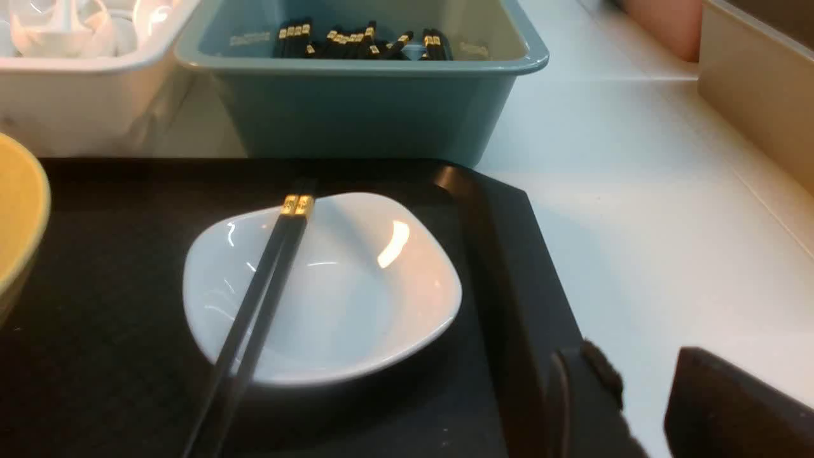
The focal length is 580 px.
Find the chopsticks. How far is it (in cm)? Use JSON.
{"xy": [268, 280], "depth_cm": 28.4}
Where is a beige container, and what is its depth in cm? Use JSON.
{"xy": [763, 77], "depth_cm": 43.8}
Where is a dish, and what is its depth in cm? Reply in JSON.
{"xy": [368, 299], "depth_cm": 31.0}
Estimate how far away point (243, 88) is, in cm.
34.9
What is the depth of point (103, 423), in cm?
25.0
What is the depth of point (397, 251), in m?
0.319
